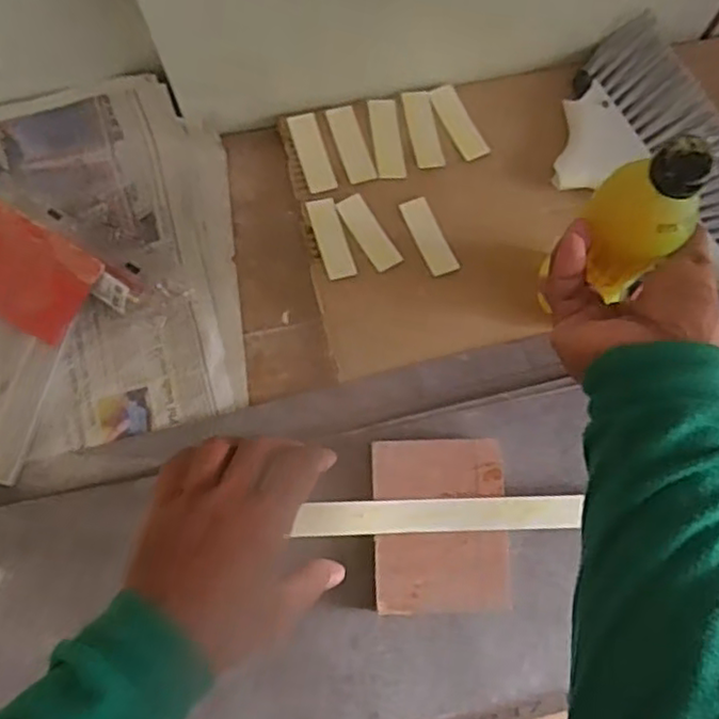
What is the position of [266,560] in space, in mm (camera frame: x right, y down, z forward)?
(-51, 111, 387)

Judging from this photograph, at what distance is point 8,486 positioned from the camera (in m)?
0.519

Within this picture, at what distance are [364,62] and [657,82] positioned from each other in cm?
24.0

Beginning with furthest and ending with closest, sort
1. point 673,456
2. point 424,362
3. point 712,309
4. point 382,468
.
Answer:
point 424,362 > point 382,468 > point 712,309 > point 673,456

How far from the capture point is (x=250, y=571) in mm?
380

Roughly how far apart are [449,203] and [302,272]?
133 mm

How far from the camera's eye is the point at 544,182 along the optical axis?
0.578m

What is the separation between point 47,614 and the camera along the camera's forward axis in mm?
509

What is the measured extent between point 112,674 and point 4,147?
1.424 feet

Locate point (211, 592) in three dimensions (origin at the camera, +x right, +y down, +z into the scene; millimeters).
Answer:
(-77, 121, 365)

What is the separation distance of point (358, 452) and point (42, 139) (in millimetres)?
359

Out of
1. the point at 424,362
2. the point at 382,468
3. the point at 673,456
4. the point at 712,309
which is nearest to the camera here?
the point at 673,456

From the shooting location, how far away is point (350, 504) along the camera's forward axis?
0.492 m

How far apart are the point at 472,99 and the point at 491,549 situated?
0.368 m

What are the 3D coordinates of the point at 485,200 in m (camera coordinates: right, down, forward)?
(0.103, -0.131, 0.575)

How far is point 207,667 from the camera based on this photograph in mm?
358

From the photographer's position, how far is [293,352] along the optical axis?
0.554 m

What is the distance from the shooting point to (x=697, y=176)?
36.4 centimetres

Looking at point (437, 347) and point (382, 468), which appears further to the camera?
point (437, 347)

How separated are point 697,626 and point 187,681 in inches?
9.32

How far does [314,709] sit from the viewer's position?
483 millimetres

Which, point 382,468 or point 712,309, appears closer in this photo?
point 712,309
